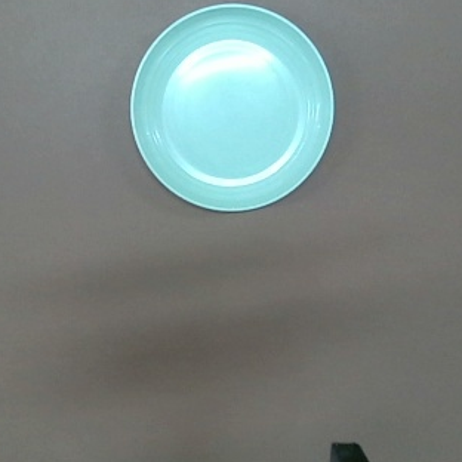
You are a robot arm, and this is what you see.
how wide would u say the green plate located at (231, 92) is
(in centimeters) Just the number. 19.7
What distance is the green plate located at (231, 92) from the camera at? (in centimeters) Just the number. 57.5
